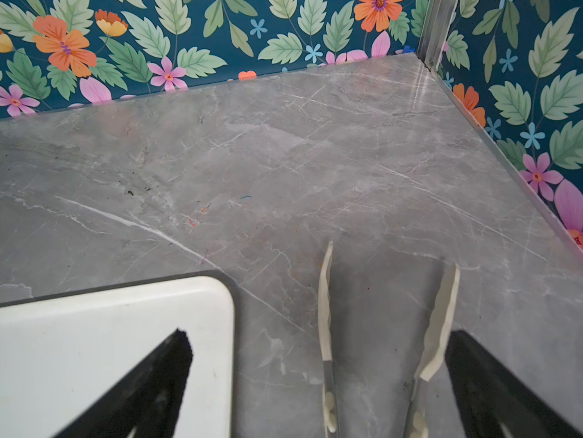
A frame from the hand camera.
(1) In the gripper's frame of reference, is the white tray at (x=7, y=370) up or down from the jaws' axis, and how much?
A. 14.3 cm down
B. 14.3 cm up
Solution: A
(2) How far to the left or right of where the gripper is pointing is the white tray?
A. 25.6 cm to the right
B. 25.6 cm to the left
Solution: B
(3) Please estimate how far the white tray lies ahead of the gripper tips along its pointing axis.
A. 3.9 cm
B. 17.1 cm
C. 35.7 cm
D. 8.2 cm
Solution: D
